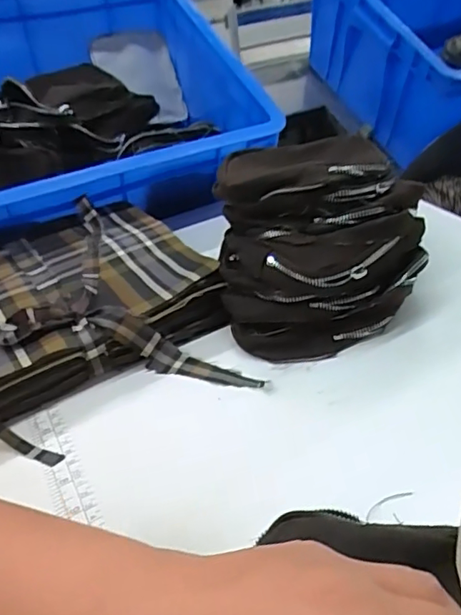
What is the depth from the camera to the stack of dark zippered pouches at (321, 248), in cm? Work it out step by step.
Opposite edges: (325, 138), (325, 358)
Actual size across the view ≈ 17.5 cm
Apparent size = 358 - 138 = 220 px
Focal length ≈ 530 px
Distance from the camera = focal length · actual size / apparent size = 530 · 17.5 / 220 = 42.2 cm
